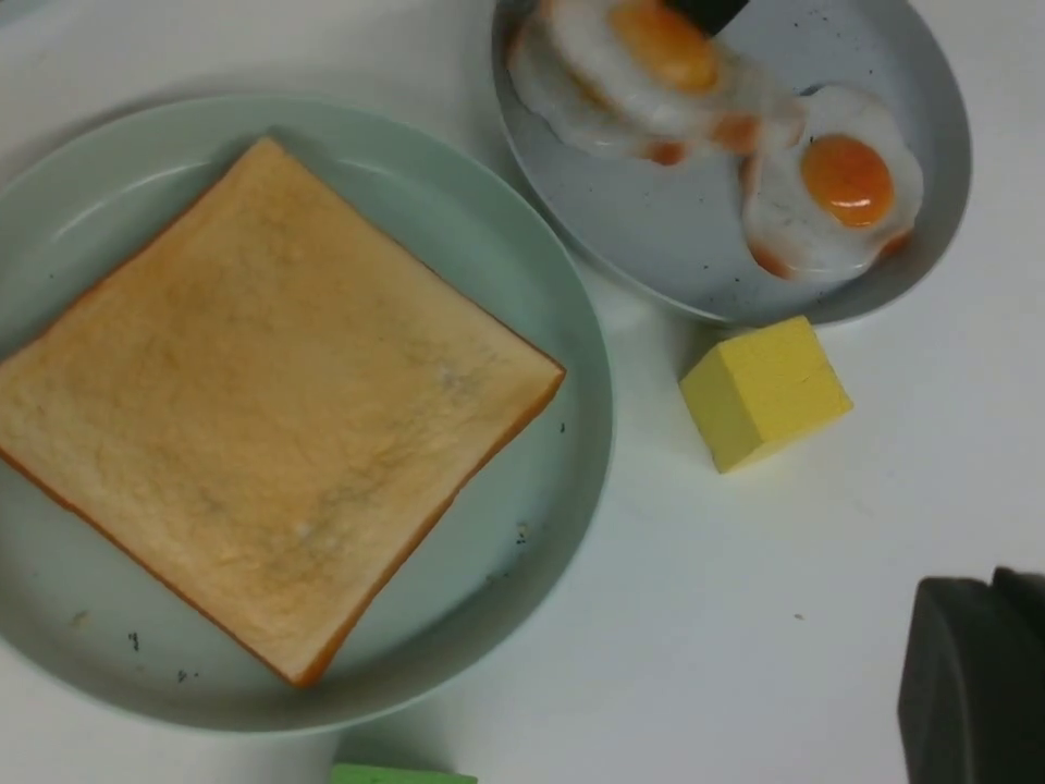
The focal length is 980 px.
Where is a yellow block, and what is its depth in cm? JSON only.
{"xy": [763, 390], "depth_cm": 30.1}
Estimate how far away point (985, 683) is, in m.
0.093
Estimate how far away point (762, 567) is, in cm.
32.1
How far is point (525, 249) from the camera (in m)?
0.320
